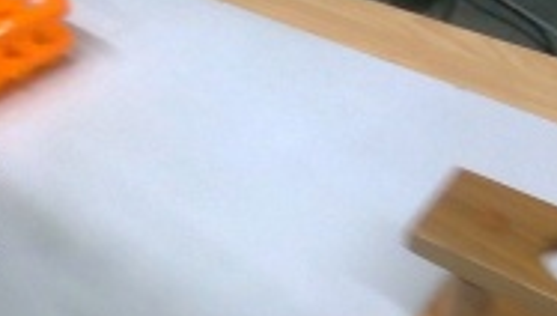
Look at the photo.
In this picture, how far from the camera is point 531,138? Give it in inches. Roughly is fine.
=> 14 inches
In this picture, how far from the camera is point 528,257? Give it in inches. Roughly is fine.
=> 7 inches
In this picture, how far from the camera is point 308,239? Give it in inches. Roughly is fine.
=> 12 inches
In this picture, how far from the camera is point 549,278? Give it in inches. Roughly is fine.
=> 7 inches
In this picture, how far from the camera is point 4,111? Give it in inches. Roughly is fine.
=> 15 inches
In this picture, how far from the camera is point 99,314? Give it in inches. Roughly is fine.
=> 11 inches
